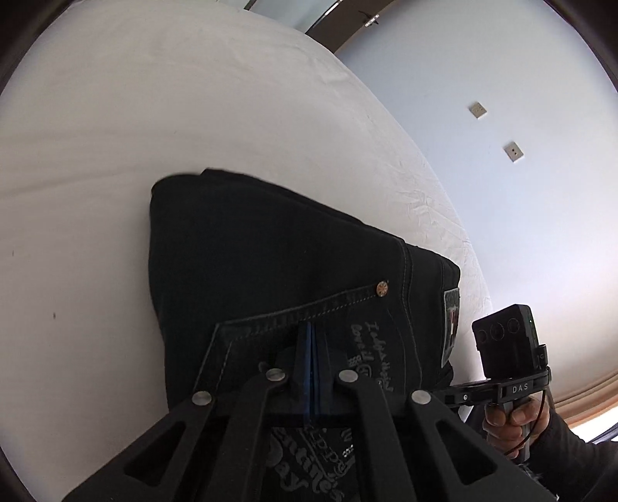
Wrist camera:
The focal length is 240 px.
[request] Work out how far the spot at pixel (162, 235) is from the camera's viewpoint. (in centimetres)
[reply] 10.5 centimeters
[request] Work out how far the spot at pixel (499, 194) is from the camera's viewpoint. (in centimetres)
[reply] 98.9 centimeters
[request] Work out how far the spot at pixel (303, 259) is from the camera's viewpoint. (in centimetres)
[reply] 13.5 centimeters
